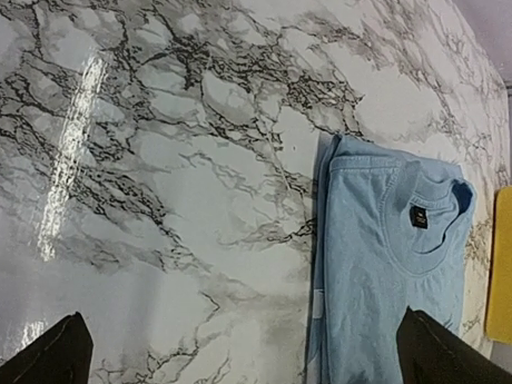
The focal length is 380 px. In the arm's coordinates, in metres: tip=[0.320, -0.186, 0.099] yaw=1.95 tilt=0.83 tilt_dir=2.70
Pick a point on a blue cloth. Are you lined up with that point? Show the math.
Blue cloth: pixel (383, 265)
Spot straight below the gripper: (122, 274)
Gap right in the image: about 0.195 m
Gap up in the image: about -0.024 m (measured parallel to the ground, though from here the point appears above the landing spot)
Image right, in the arm's axes = (cos(yaw), sin(yaw)) = (cos(1.95), sin(1.95)) = (-0.370, 0.929)
Image up, in the arm's axes = (-sin(yaw), cos(yaw)) = (-0.929, -0.370)
Move = gap right * image right + gap up * image up = 0.195 * (-0.370, 0.929) + (-0.024) * (-0.929, -0.370) = (-0.050, 0.190) m
New position = tip + move = (0.320, -0.186) + (-0.050, 0.190) = (0.270, 0.004) m
Length of the move = sqrt((-0.050)^2 + 0.190^2) = 0.196 m
Lined up (within 0.02 m)? 0.196 >= 0.02, so no
